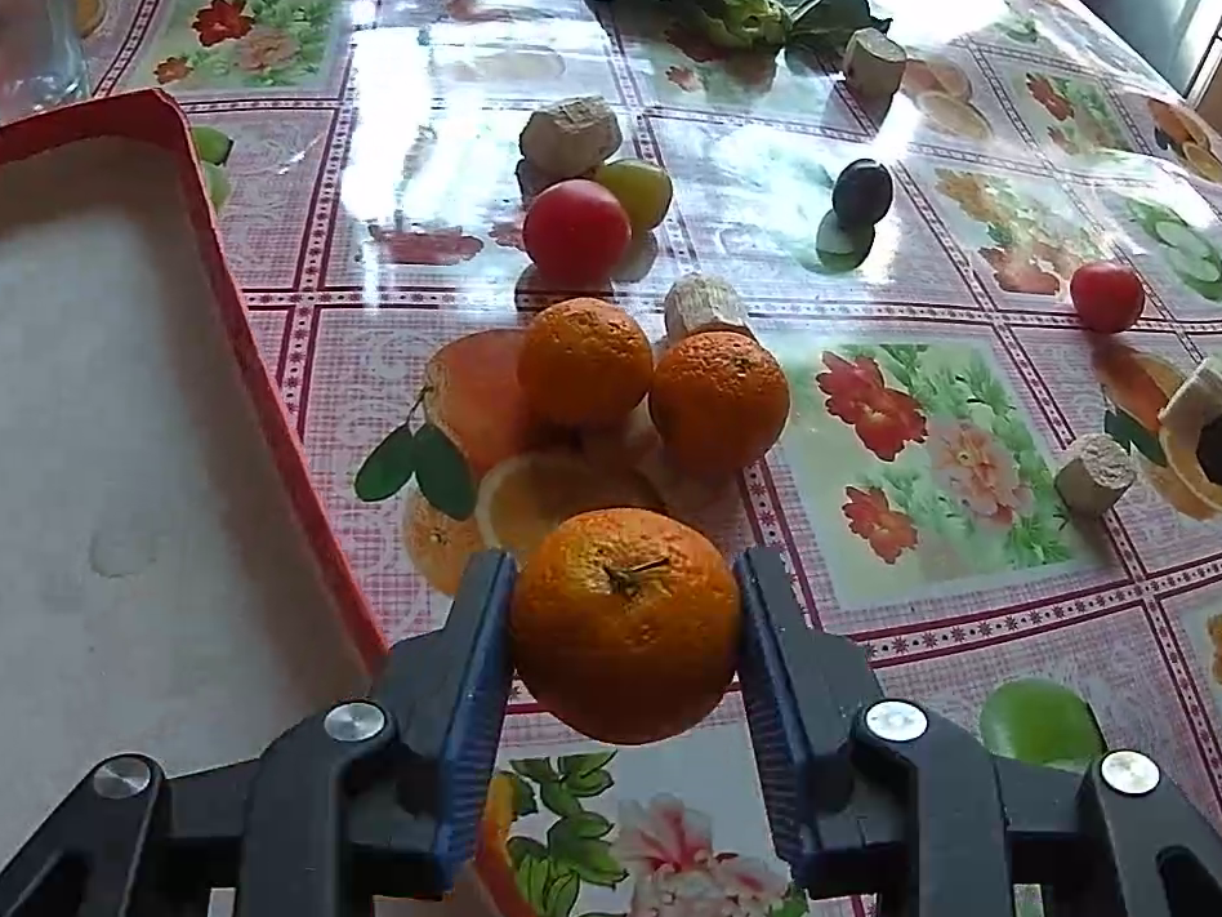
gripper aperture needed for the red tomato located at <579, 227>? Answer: About 3.2 cm.
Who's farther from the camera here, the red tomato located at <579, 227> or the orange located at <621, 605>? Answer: The more distant is the red tomato.
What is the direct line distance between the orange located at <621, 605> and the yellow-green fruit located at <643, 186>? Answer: Just about 18.7 cm.
